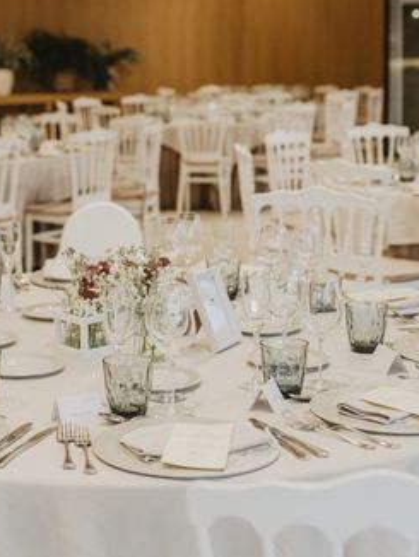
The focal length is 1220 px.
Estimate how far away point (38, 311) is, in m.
3.60
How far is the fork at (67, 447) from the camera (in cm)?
252.4
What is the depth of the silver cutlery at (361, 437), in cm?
251.6
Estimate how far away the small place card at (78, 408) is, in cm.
262.9
